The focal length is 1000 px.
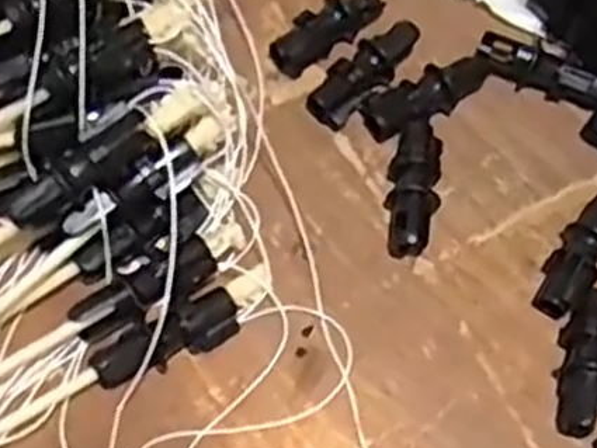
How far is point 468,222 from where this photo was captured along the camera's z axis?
488mm

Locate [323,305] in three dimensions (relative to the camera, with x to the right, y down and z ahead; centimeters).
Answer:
(1.2, 3.8, 46.4)

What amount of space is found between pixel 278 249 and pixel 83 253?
0.295ft

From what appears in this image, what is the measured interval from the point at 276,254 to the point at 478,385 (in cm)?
11.1

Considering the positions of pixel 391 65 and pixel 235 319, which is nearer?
pixel 235 319

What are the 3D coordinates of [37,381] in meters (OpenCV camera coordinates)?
(-0.113, 0.068, 0.434)

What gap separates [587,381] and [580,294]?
0.136ft

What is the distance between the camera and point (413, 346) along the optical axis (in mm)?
458

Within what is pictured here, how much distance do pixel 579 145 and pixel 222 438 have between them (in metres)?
0.235

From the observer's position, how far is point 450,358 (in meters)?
0.456

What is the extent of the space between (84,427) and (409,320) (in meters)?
0.153

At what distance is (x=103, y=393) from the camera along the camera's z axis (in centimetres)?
43.5

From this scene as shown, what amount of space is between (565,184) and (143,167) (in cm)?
21.1

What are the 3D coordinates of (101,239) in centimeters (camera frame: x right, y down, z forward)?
(-8.6, 0.7, 44.4)

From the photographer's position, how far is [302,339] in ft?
1.492

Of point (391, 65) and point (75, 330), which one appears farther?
point (391, 65)

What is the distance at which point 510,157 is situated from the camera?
19.95 inches

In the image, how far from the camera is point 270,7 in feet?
1.749

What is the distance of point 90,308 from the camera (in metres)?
0.439

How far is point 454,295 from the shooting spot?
0.471 m
